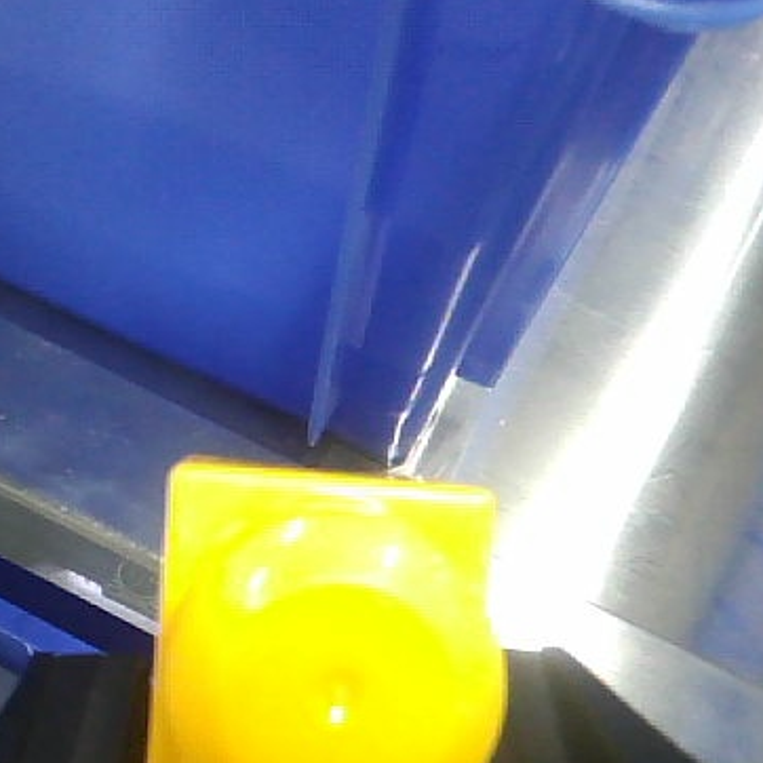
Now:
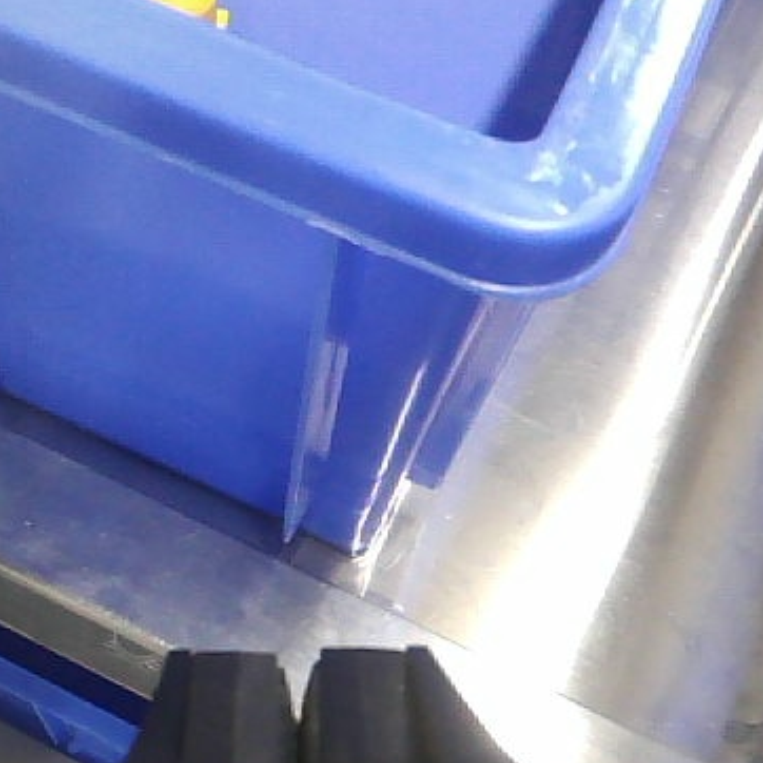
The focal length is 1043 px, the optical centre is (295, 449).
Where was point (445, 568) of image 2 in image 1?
[497, 480]
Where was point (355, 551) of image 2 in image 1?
[391, 459]
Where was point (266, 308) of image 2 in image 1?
[296, 119]
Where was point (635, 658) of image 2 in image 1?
[723, 588]
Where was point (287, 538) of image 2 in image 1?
[312, 442]
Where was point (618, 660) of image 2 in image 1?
[703, 590]
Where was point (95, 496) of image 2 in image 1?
[83, 386]
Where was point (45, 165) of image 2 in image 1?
out of view
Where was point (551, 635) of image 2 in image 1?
[622, 560]
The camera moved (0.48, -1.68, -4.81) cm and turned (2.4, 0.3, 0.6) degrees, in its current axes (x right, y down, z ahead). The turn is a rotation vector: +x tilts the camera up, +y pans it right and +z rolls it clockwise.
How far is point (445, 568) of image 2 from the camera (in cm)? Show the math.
In image 1: (497, 480)
Lens distortion: small
Corrected for the turn = (497, 480) rotated by (-2.4, -0.3, -0.6) degrees = (492, 522)
Shift in x = 492 − 445 = 47 px
Pixels from centre = 492 − 295 = 197 px
Depth = (focal length × move right − pixels from centre × move ahead) ÷ shift = (1043 × 0.48 − 197 × (-4.81)) ÷ 47 = (500.64 − (-947.57)) ÷ 47 = 1448.21 ÷ 47 = 30.8 cm
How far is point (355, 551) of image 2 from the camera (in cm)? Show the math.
In image 1: (391, 459)
Lens distortion: small
Corrected for the turn = (391, 459) rotated by (-2.4, -0.3, -0.6) degrees = (386, 502)
Shift in y = 502 − 551 = -49 px
Pixels from centre = 502 − 449 = 53 px
Depth = (focal length × move down − pixels from centre × move ahead) ÷ shift = (1043 × (-1.68) − 53 × (-4.81)) ÷ (-49) = (-1752.24 − (-254.93)) ÷ (-49) = -1497.31 ÷ (-49) = 30.6 cm
